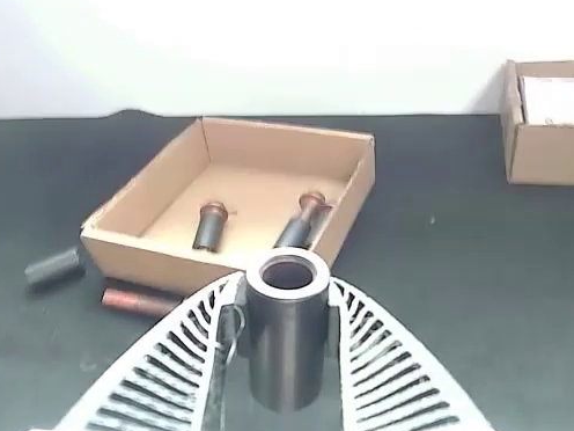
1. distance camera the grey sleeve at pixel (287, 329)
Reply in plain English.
Its depth is about 4.8 inches.
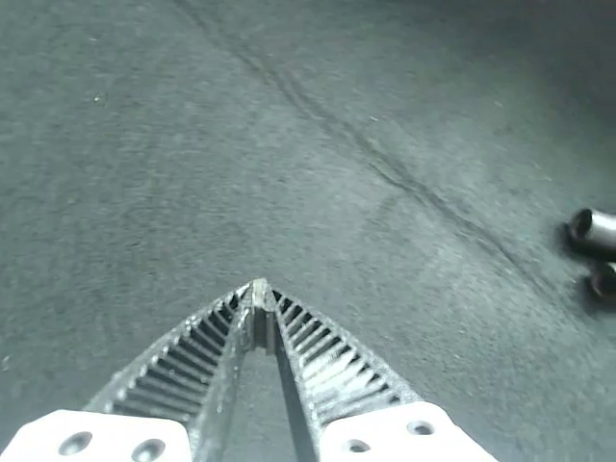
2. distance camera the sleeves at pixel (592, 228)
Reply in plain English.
Its depth is about 7.4 inches.
